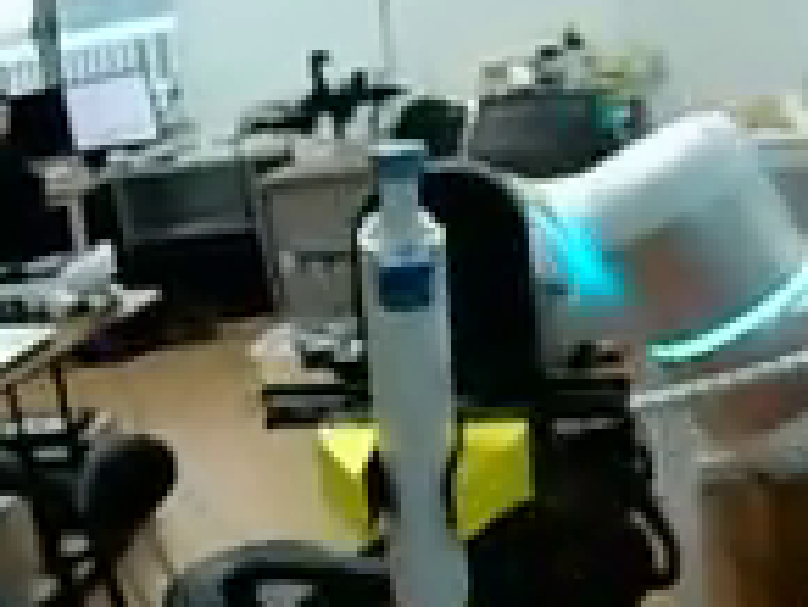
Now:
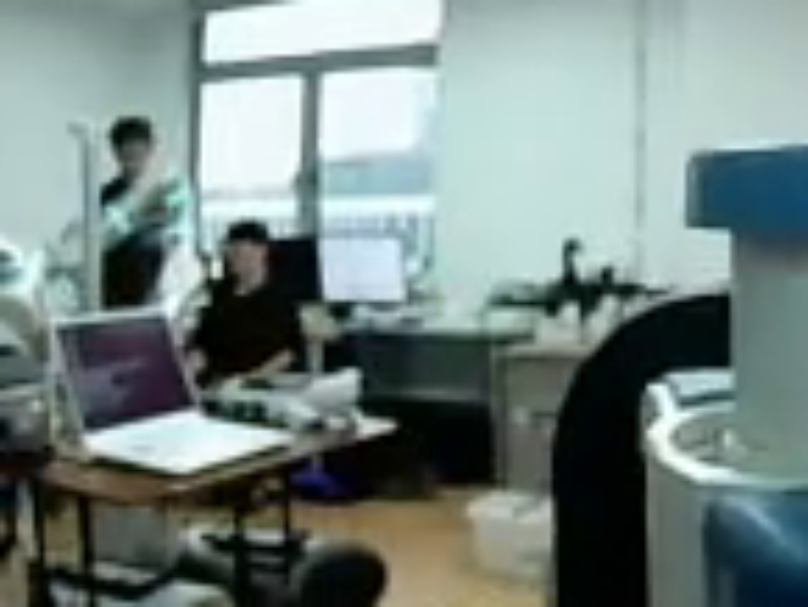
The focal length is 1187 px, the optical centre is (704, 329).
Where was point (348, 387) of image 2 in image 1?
[104, 262]
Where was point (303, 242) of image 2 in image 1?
[47, 93]
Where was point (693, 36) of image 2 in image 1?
out of view
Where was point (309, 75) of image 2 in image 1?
out of view
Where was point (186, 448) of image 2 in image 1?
out of view
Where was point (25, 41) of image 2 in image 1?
out of view
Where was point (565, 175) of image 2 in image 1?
out of view
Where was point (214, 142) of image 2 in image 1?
out of view
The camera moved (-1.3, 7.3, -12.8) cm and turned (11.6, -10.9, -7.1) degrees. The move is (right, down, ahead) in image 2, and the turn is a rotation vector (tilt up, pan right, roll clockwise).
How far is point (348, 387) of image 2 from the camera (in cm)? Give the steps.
In image 1: (104, 262)
Lens distortion: too large to triangulate
Depth by eye ≈ 242.2 cm
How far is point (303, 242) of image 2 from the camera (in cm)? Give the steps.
In image 1: (47, 93)
Lens distortion: too large to triangulate
Depth by eye ≈ 551.5 cm
